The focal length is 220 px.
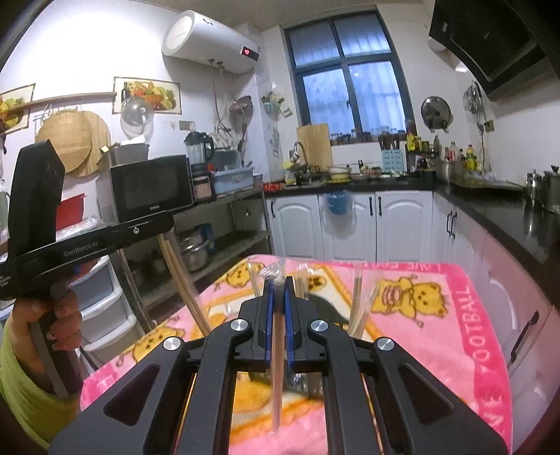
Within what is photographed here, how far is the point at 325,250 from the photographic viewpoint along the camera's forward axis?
160.5cm

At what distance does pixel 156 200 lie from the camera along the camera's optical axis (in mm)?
863

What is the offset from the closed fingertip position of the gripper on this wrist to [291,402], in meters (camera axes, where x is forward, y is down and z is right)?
(0.126, 0.232, 0.021)

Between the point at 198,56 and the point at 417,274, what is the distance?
1.899 metres

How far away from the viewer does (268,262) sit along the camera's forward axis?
0.781 m

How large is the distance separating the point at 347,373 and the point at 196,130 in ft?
5.858

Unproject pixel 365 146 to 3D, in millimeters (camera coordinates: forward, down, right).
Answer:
(1710, -748, 786)

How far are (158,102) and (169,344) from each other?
165.2 centimetres

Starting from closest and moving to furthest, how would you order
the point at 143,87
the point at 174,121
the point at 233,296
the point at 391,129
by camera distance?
the point at 233,296 < the point at 143,87 < the point at 174,121 < the point at 391,129

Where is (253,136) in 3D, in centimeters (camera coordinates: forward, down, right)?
(185.7, -86.9, -22.2)

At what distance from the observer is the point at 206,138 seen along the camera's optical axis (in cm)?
117.0

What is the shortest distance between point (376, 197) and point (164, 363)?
1.444 meters

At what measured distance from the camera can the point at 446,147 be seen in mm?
1305

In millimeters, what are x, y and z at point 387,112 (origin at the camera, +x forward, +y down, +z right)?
(1602, -1105, 1033)

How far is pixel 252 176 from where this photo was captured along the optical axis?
5.304 ft

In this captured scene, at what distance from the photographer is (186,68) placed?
1.269m

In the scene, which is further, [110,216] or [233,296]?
[110,216]

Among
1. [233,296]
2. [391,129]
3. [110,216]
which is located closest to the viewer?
[233,296]

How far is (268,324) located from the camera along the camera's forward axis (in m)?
0.082

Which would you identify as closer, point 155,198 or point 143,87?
point 155,198

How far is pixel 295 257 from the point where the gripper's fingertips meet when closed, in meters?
1.631

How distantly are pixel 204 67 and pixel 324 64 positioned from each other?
1.197 metres

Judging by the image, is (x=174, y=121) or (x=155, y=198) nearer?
(x=155, y=198)

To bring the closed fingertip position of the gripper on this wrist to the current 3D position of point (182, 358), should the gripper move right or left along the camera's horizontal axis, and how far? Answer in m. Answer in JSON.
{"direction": "left", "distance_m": 0.034}

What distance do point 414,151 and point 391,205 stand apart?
25.18 inches

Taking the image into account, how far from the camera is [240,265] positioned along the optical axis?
0.785 meters

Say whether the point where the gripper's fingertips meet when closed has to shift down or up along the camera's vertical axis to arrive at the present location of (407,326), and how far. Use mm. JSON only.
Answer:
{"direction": "down", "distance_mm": 165}
